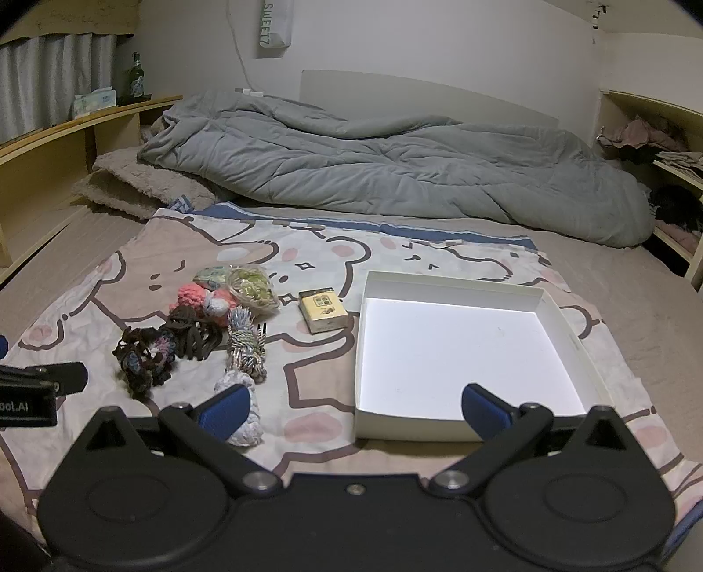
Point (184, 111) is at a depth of eighty-one centimetres.
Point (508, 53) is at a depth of ninety-nine centimetres.
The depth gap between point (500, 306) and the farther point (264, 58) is fifty-two centimetres.
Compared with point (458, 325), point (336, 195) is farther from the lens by thirty-seven centimetres.
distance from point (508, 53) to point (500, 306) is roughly one hundred twenty-five centimetres
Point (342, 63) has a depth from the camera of one hundred seven centimetres.
